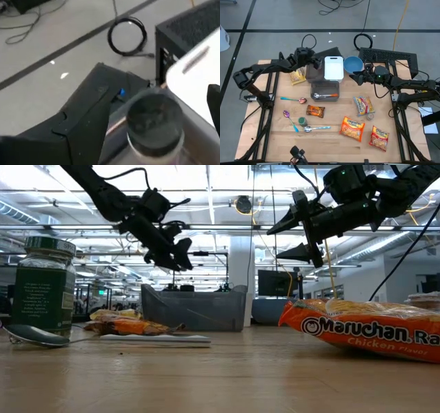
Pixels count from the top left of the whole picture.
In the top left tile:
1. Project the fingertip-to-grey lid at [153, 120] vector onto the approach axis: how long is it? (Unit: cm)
Measured along the approach axis, the fingertips are short of the grey lid at [153, 120] by 2.5 cm.
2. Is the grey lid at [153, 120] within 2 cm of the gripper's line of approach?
No.
